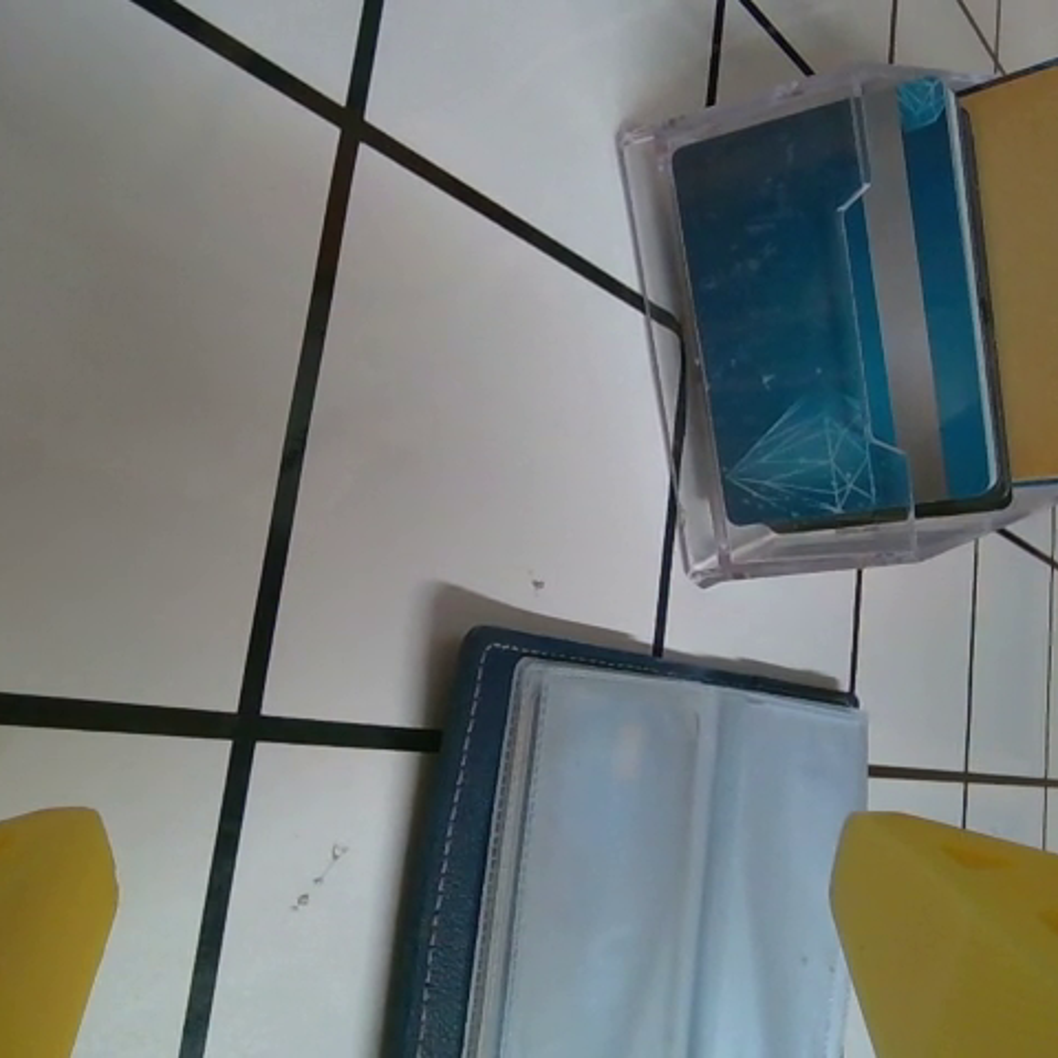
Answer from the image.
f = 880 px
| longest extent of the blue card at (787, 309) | 8.7 cm |
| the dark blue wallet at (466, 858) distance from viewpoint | 14.8 cm |
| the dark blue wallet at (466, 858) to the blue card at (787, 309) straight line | 13.3 cm |
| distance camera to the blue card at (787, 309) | 19.0 cm |
